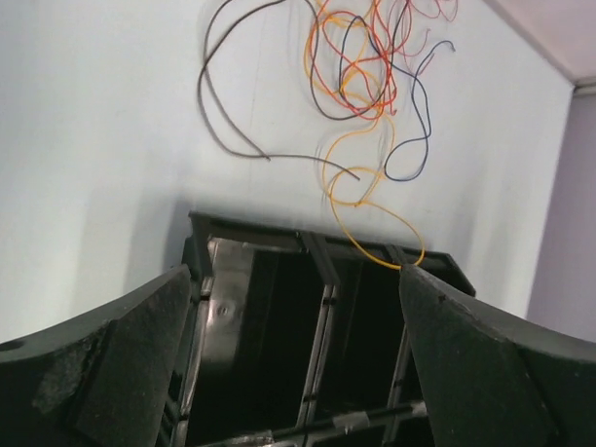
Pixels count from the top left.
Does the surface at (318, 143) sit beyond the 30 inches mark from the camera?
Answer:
No.
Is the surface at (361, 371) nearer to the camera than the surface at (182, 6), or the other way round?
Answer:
surface at (182, 6)
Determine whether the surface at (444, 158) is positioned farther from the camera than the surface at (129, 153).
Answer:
Yes.
